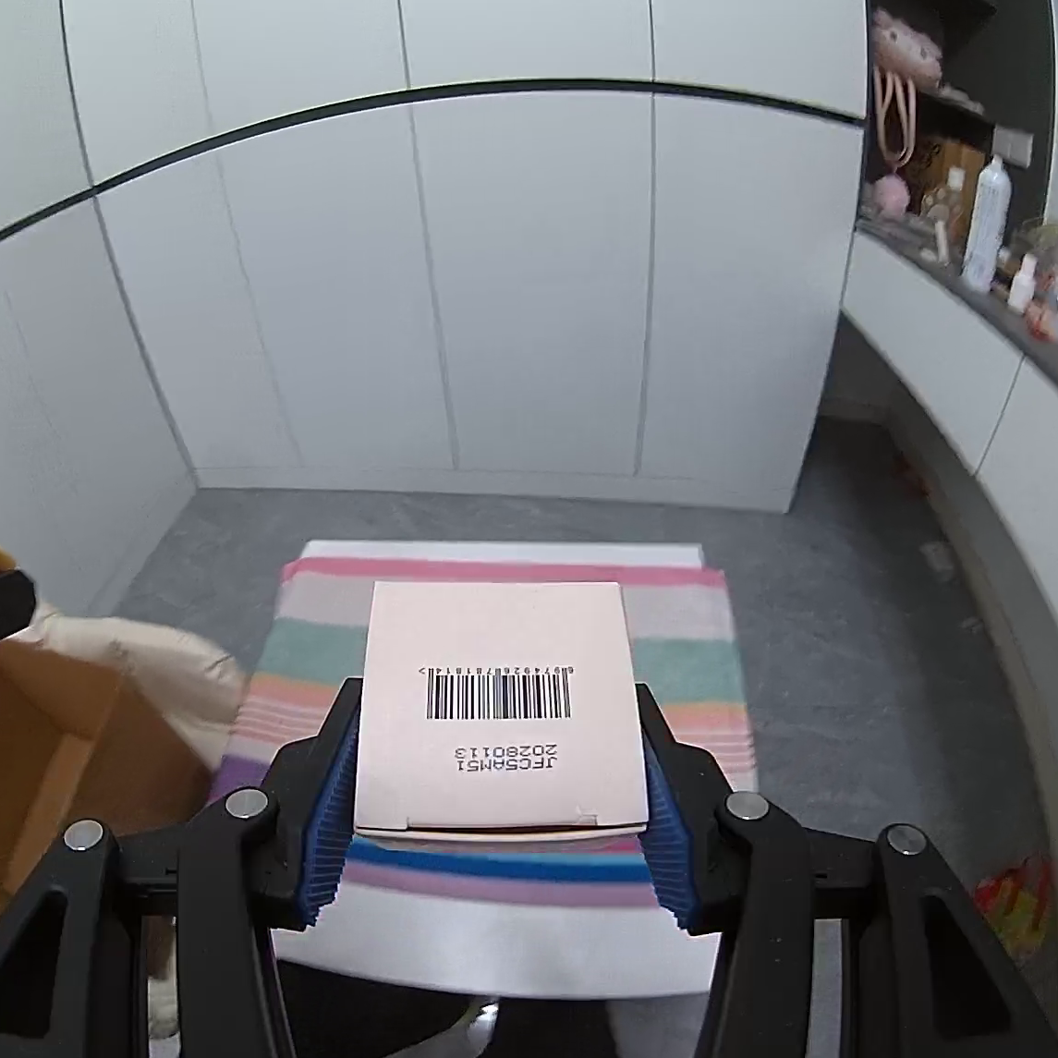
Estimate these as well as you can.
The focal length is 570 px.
[INFO] less depth (the white box at (499, 726) vs the cardboard box at (104, 760)): the white box
[INFO] width of the white box at (499, 726) in scene: 0.048 m
